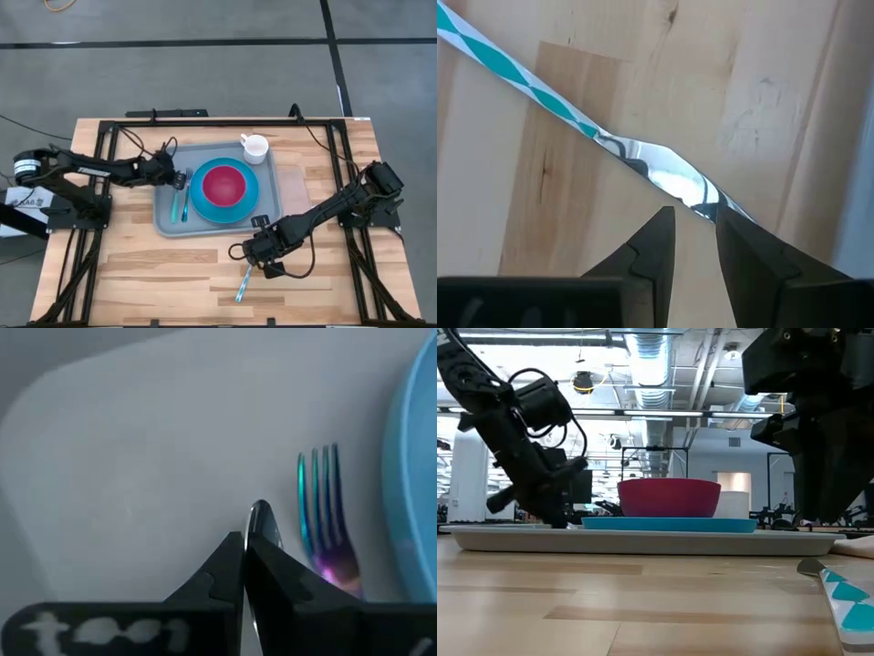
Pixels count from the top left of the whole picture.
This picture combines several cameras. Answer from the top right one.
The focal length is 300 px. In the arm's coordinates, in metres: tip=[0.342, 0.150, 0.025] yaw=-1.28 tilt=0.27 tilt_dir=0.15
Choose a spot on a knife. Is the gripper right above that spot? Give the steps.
Knife: pixel (658, 173)
Where the gripper would land: (687, 196)
Gap right in the image ~ -0.014 m
Gap up in the image ~ 0.012 m
Image right, in the arm's axes = (cos(yaw), sin(yaw)) = (cos(-1.28), sin(-1.28)) = (0.287, -0.958)
Image up, in the arm's axes = (-sin(yaw), cos(yaw)) = (0.958, 0.287)
Move = gap right * image right + gap up * image up = -0.014 * (0.287, -0.958) + 0.012 * (0.958, 0.287) = (0.007, 0.017) m
New position = tip + move = (0.342, 0.150) + (0.007, 0.017) = (0.349, 0.167) m
Length of the move = sqrt(0.007**2 + 0.017**2) = 0.018 m
Lined up (within 0.02 m)? 0.018 < 0.02, so yes
